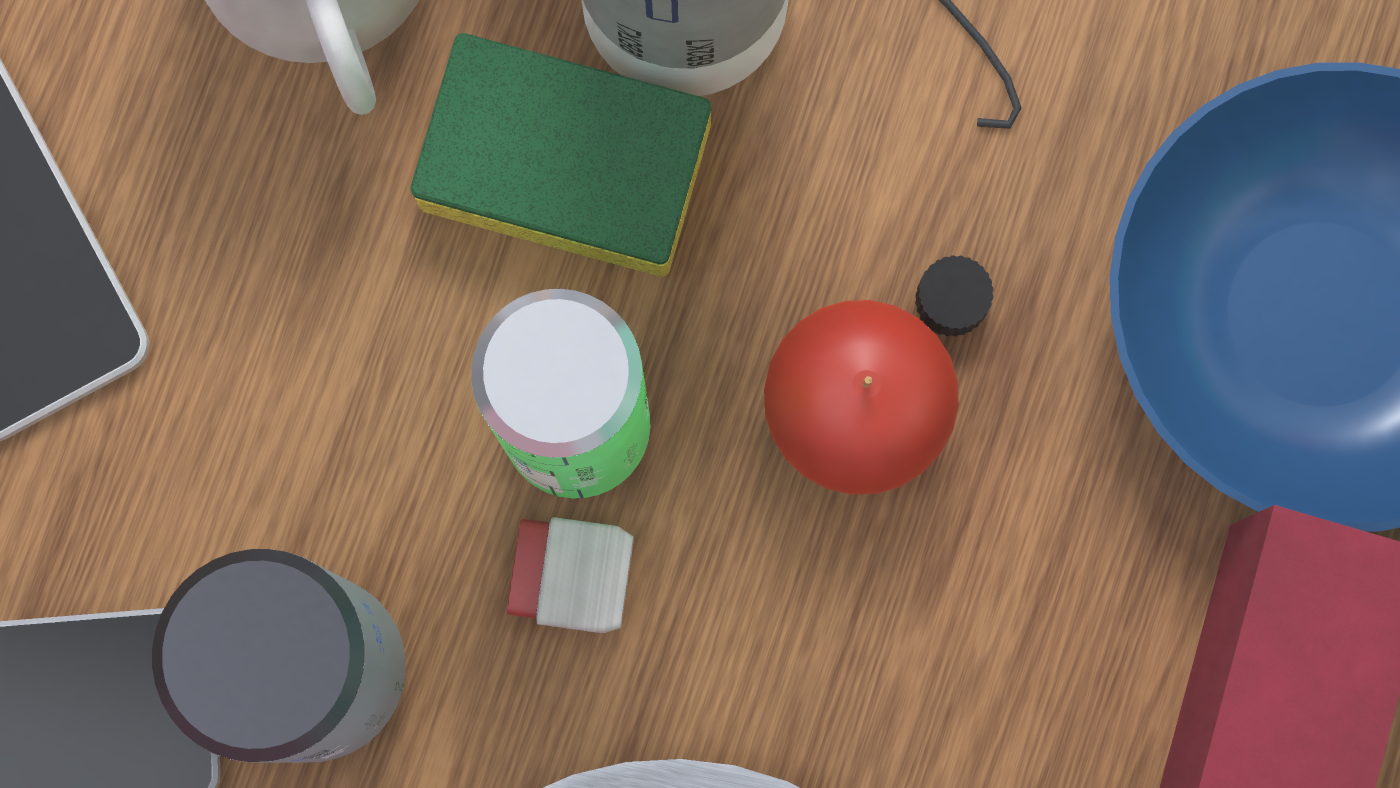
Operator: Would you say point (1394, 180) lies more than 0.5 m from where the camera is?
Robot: Yep
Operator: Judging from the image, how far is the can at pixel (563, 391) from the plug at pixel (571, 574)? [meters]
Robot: 0.131 m
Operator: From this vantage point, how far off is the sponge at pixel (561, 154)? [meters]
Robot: 0.921 m
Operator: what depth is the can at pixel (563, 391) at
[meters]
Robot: 0.804 m
